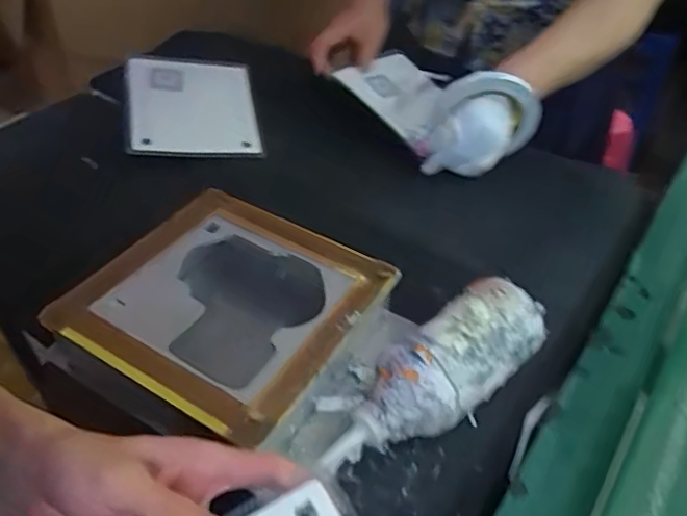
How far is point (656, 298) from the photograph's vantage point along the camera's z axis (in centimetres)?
52.1

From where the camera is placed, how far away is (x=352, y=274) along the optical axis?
488 mm

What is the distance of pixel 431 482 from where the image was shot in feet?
1.375

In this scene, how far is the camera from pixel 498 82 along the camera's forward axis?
0.602 metres

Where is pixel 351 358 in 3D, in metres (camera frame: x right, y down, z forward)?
(0.007, 0.085, 0.490)

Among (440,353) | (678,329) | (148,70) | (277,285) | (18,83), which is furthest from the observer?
(18,83)

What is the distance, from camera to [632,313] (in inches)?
20.08

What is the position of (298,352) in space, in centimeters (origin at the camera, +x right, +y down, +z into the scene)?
(-3.4, 7.0, 43.2)

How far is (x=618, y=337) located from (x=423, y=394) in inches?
7.83

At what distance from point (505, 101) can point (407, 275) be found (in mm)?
220

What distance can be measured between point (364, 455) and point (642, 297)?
291 millimetres

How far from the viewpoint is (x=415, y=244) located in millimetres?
598

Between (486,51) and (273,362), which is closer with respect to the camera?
(273,362)

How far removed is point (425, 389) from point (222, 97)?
0.462m

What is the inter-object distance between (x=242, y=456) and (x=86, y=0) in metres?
0.822

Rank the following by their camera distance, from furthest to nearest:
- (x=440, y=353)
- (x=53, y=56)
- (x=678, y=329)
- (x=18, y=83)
1. (x=18, y=83)
2. (x=53, y=56)
3. (x=678, y=329)
4. (x=440, y=353)

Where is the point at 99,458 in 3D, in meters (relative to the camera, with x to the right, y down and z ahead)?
(-0.122, 0.100, 0.291)

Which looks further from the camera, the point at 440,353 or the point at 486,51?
the point at 486,51

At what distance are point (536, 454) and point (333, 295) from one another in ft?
0.629

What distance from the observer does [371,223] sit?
614 mm

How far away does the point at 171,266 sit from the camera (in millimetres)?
487

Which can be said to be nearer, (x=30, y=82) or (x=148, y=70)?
(x=148, y=70)

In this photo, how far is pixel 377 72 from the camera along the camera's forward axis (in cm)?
73.8
